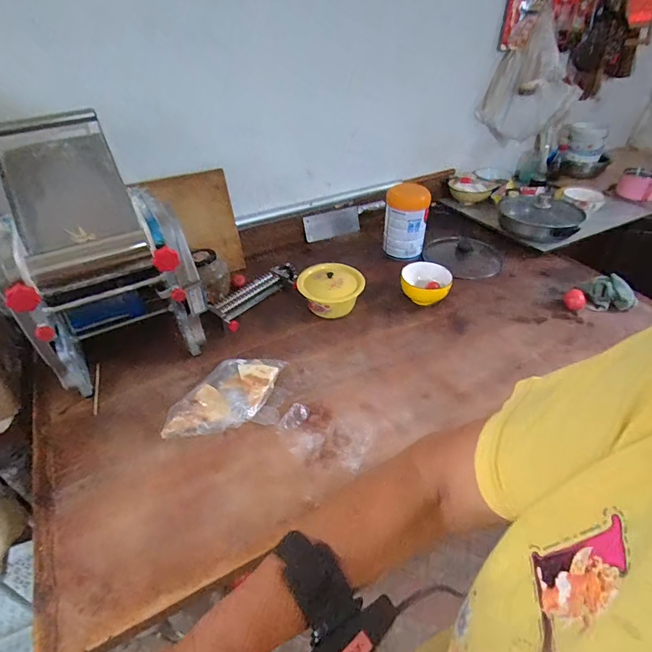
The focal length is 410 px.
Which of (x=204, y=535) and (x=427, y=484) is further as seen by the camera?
(x=204, y=535)

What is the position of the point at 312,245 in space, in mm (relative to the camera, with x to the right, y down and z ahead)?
(-45, -264, 1339)

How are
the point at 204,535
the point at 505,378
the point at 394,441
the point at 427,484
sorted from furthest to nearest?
the point at 505,378, the point at 394,441, the point at 204,535, the point at 427,484

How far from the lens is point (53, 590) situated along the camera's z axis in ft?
2.01

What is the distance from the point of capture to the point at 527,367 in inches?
35.91

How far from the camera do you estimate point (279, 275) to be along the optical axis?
45.54 inches

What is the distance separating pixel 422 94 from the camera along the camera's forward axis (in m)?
1.20

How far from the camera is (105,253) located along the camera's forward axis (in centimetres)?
75.5

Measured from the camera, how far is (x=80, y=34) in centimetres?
91.1

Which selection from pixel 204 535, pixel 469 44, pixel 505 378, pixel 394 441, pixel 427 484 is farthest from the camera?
pixel 469 44

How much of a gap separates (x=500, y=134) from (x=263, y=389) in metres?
1.24

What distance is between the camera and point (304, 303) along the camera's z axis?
3.650 ft

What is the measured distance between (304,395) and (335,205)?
73.5 cm

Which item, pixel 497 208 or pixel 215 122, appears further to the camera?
pixel 497 208

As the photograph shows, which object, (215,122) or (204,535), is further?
(215,122)

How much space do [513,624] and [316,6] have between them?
1.04 metres

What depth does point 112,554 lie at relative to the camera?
65.8 cm

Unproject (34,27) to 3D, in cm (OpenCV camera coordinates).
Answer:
(-63.7, -65.2, 89.3)

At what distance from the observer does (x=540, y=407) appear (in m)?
0.27

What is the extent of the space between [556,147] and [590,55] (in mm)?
289

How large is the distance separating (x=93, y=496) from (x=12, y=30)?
3.286 ft

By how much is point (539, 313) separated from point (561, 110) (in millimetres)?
823

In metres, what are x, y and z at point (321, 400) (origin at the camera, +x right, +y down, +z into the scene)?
(-0.009, 0.158, 0.870)
